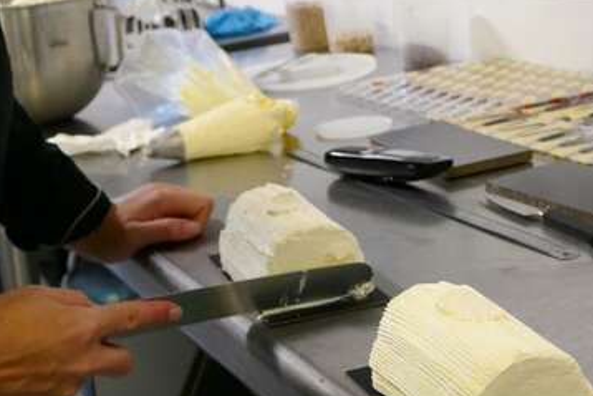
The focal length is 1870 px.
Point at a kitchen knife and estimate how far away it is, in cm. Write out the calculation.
Pixel: (274, 294)
Opposite edges: (131, 333), (370, 277)
Size in the image = √((370 − 131)² + (333 − 277)²) = 245 px
Actual size ≈ 21.2 cm
Distance = focal length × actual size ÷ size in the image = 1870 × 21.2 ÷ 245 = 161.8 cm
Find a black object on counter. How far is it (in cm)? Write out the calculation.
Pixel: (456, 148)
Opposite edges: (371, 138), (530, 159)
Size in the image = √((530 − 371)² + (159 − 138)²) = 160 px
Actual size ≈ 16.8 cm
Distance = focal length × actual size ÷ size in the image = 1870 × 16.8 ÷ 160 = 196.3 cm
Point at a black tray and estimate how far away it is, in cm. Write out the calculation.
Pixel: (315, 310)
Opposite edges: (212, 262), (381, 307)
Size in the image = √((381 − 212)² + (307 − 262)²) = 175 px
Actual size ≈ 15.2 cm
Distance = focal length × actual size ÷ size in the image = 1870 × 15.2 ÷ 175 = 162.4 cm
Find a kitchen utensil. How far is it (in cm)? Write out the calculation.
Pixel: (453, 211)
Opposite edges: (290, 154), (575, 257)
Size in the image = √((575 − 290)² + (257 − 154)²) = 303 px
Actual size ≈ 29.0 cm
Distance = focal length × actual size ÷ size in the image = 1870 × 29.0 ÷ 303 = 179.0 cm
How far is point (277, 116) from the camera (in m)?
2.108
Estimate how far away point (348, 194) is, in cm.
190.8
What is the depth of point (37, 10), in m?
2.319
